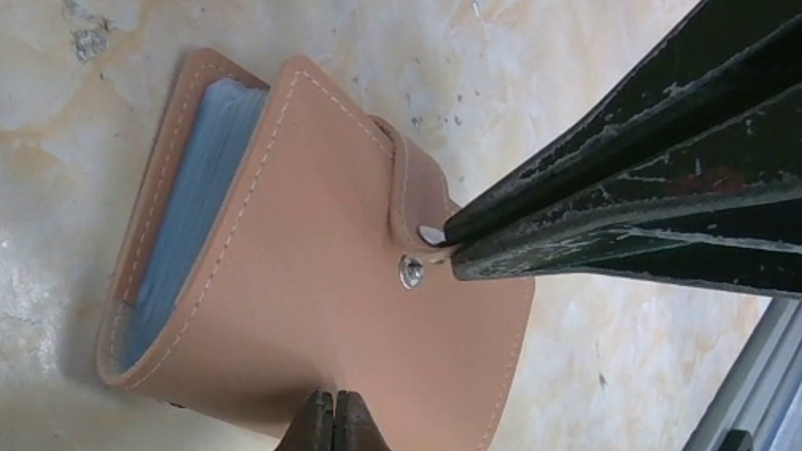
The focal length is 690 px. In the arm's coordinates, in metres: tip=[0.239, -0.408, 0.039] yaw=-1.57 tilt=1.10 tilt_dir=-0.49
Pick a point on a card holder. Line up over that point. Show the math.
Card holder: pixel (324, 304)
Spot straight below the gripper: (261, 400)
Error right in the image ≈ -0.004 m
Error up in the image ≈ 0.023 m
Image right, in the arm's axes = (cos(yaw), sin(yaw)) = (cos(-1.57), sin(-1.57)) = (0.001, -1.000)
Image up, in the arm's axes = (-sin(yaw), cos(yaw)) = (1.000, 0.001)
Move = error right * image right + error up * image up = -0.004 * (0.001, -1.000) + 0.023 * (1.000, 0.001) = (0.023, 0.004) m
Goal = tip + move = (0.239, -0.408) + (0.023, 0.004) = (0.262, -0.404) m
Length of the move = sqrt(0.023^2 + 0.004^2) = 0.023 m
Already lined up (within 0.02 m)? 0.023 >= 0.02, so no
